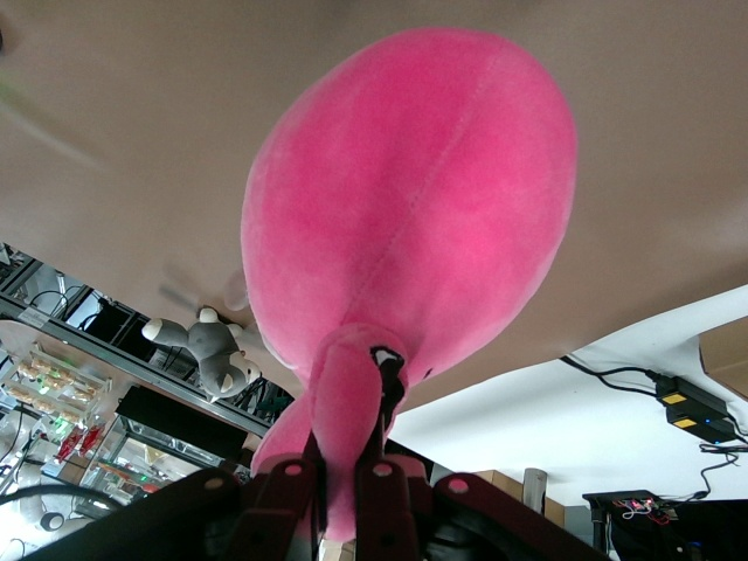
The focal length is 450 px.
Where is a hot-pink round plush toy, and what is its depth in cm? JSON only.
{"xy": [411, 186], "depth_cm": 16.4}
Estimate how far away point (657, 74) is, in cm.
40.2
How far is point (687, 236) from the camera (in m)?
0.522
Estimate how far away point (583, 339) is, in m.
0.724
